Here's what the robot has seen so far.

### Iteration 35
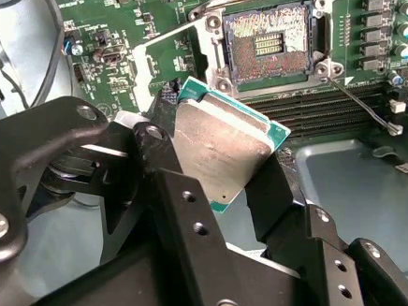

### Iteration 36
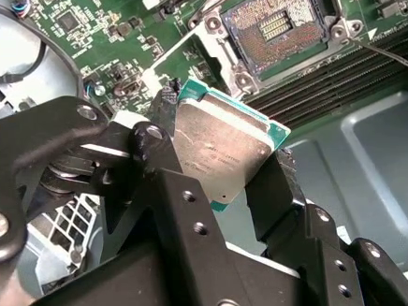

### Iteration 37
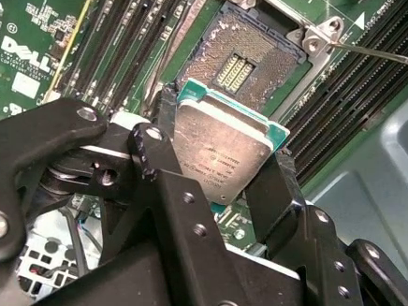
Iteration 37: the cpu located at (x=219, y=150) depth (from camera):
14.8 centimetres
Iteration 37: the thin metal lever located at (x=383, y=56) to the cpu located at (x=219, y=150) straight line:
7.7 centimetres
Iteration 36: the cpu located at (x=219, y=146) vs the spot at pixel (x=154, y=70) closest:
the cpu located at (x=219, y=146)
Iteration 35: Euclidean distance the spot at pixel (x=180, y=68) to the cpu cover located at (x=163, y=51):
1.7 centimetres
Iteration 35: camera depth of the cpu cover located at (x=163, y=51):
26.5 centimetres
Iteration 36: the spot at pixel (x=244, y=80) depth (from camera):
27.1 centimetres
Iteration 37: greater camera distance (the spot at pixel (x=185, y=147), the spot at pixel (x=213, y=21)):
the spot at pixel (x=213, y=21)
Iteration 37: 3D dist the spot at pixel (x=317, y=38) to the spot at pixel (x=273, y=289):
13.8 centimetres
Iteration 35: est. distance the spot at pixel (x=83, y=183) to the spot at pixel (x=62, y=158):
1.1 centimetres
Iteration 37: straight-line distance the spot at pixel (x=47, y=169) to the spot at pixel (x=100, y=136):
1.8 centimetres
